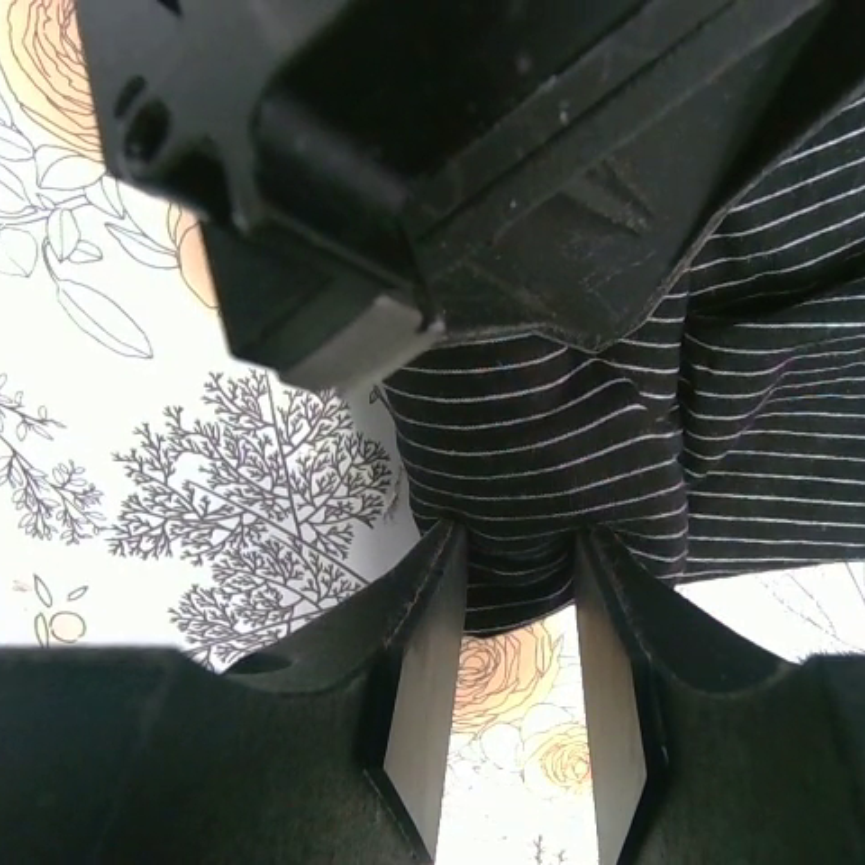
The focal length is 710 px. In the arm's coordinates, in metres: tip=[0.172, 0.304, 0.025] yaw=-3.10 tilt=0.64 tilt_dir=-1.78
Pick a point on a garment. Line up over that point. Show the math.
Garment: at (815, 404)
Going straight down, the gripper lands at: (518, 531)
Error right in the picture: about 0.063 m
Error up in the picture: about 0.025 m
Picture right, in the arm's axes = (cos(yaw), sin(yaw)) = (cos(-3.10), sin(-3.10)) = (-0.999, -0.042)
Picture up, in the arm's axes = (-sin(yaw), cos(yaw)) = (0.042, -0.999)
Move = error right * picture right + error up * picture up = 0.063 * (-0.999, -0.042) + 0.025 * (0.042, -0.999) = (-0.062, -0.028) m
Goal = tip + move = (0.172, 0.304) + (-0.062, -0.028) = (0.110, 0.276) m
Distance to move = sqrt((-0.062)^2 + (-0.028)^2) = 0.068 m
Already lined up (within 0.02 m)? 0.068 >= 0.02, so no
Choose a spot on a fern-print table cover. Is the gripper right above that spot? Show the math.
Fern-print table cover: at (150, 496)
Going straight down, the gripper lands at: (518, 531)
Error right in the picture: about -0.076 m
Error up in the picture: about 0.008 m
Picture right, in the arm's axes = (cos(yaw), sin(yaw)) = (cos(-3.10), sin(-3.10)) = (-0.999, -0.042)
Picture up, in the arm's axes = (-sin(yaw), cos(yaw)) = (0.042, -0.999)
Move = error right * picture right + error up * picture up = -0.076 * (-0.999, -0.042) + 0.008 * (0.042, -0.999) = (0.076, -0.005) m
Goal = tip + move = (0.172, 0.304) + (0.076, -0.005) = (0.248, 0.299) m
Distance to move = sqrt(0.076^2 + (-0.005)^2) = 0.076 m
Lined up (within 0.02 m)? 0.076 >= 0.02, so no
